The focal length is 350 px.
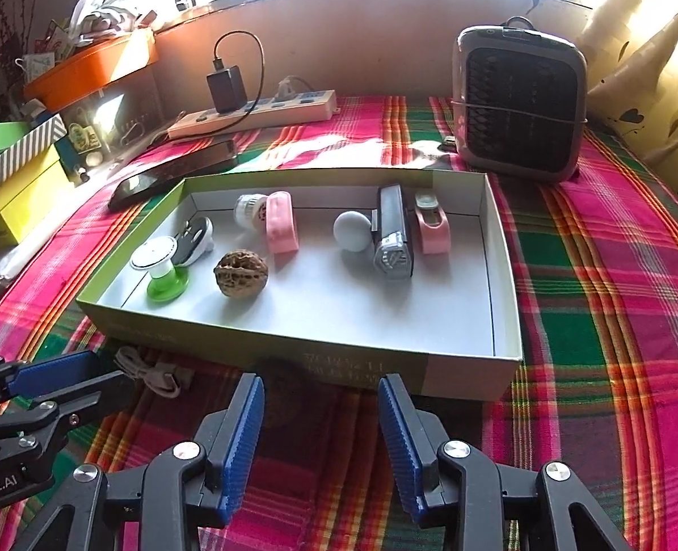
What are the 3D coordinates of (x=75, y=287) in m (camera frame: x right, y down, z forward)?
(-0.235, 0.008, 0.248)

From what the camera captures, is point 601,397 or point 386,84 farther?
point 386,84

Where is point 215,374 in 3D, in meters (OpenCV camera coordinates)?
(-0.065, 0.052, 0.172)

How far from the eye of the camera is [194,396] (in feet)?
0.535

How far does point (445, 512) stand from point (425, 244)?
0.163 meters

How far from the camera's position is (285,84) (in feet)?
1.474

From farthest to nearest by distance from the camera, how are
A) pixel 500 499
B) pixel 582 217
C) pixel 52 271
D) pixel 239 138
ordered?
pixel 239 138 → pixel 52 271 → pixel 582 217 → pixel 500 499

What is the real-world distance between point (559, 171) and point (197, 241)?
29.5 centimetres

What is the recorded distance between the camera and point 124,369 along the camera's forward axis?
17.4 centimetres

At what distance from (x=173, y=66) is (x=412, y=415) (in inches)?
29.08

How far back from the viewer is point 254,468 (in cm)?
13.4

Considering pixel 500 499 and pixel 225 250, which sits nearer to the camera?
pixel 500 499

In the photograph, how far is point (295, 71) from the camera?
0.538 m

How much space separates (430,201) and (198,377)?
0.177 meters

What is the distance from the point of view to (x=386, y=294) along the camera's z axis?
19.8cm

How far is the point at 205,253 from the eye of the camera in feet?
0.810

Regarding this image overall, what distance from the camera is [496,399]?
13.9cm

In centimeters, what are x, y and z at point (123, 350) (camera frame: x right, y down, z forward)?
(-12.9, 4.4, 17.8)

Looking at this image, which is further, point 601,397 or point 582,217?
point 582,217

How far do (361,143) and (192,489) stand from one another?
356 mm

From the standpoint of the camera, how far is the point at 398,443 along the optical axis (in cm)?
8.7

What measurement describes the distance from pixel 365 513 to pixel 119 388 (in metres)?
0.123

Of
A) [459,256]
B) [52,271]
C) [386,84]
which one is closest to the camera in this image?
[459,256]
